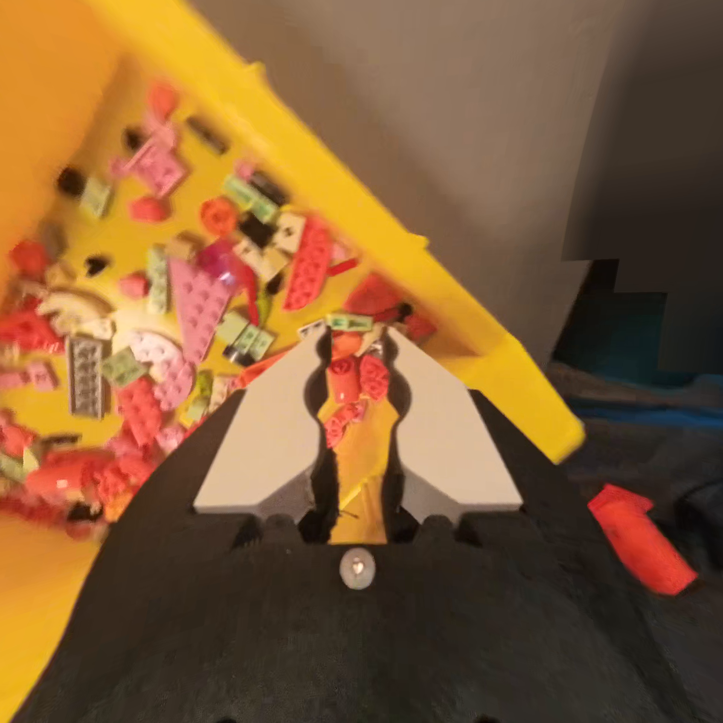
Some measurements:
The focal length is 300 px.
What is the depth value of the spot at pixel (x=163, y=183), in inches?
5.3 in.
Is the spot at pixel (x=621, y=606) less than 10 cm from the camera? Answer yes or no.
Yes.
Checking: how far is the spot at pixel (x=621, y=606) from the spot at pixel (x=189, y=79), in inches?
6.2 in.
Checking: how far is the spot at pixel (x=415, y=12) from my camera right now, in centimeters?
12.5 cm.
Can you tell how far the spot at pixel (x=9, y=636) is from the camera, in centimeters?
16.2 cm.
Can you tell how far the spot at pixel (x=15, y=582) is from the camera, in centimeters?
17.5 cm.
